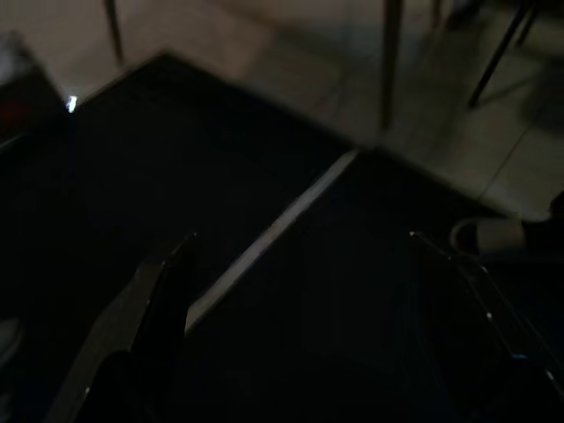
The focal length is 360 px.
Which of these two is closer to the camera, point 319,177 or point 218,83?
point 319,177

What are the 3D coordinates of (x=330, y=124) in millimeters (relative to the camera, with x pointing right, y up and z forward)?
(109, 210, 889)

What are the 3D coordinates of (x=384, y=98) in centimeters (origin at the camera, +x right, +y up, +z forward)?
(22.0, 25.0, 80.7)

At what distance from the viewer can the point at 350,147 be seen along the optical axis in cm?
83.8

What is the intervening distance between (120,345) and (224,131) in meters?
0.865

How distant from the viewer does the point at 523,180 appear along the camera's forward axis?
30.88 inches

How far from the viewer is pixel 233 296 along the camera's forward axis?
2.138 ft

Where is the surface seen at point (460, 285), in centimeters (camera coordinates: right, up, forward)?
(3.9, -1.7, 8.1)

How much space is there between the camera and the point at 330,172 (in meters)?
0.800

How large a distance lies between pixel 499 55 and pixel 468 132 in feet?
0.572

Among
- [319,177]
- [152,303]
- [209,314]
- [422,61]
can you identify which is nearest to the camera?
[152,303]

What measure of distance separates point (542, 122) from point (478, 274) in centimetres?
99.2

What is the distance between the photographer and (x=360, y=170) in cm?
80.1

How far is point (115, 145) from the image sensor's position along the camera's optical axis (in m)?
0.897

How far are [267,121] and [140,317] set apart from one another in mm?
867

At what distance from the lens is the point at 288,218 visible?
0.736 metres

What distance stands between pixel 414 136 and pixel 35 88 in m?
0.955

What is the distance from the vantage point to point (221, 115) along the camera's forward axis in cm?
92.6

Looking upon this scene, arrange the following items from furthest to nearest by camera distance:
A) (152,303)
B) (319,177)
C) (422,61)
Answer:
(422,61) > (319,177) > (152,303)

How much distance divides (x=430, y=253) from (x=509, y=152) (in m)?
0.878

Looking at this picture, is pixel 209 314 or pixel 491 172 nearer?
pixel 209 314

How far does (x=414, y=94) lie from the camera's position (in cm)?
93.2

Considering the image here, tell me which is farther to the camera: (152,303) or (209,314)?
(209,314)
